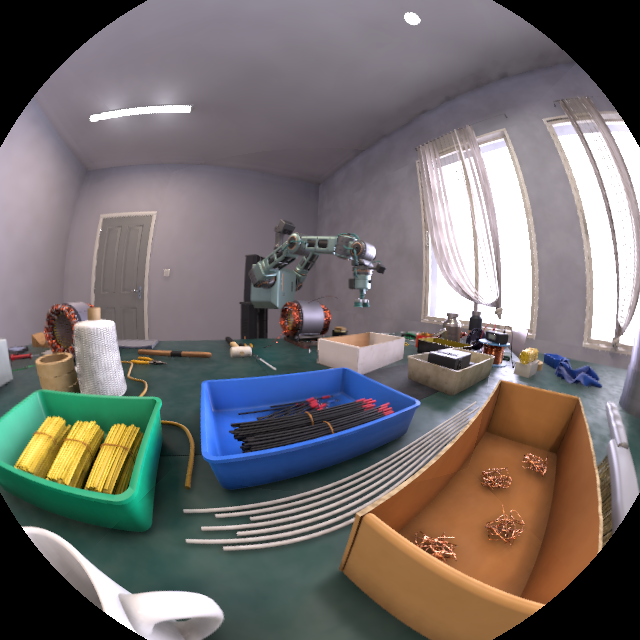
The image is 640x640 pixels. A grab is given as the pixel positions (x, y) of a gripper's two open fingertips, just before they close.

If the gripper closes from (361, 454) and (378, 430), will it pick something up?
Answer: No

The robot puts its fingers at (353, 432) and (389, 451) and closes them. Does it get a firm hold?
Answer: Yes

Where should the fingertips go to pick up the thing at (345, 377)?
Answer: [[197, 442], [226, 437]]

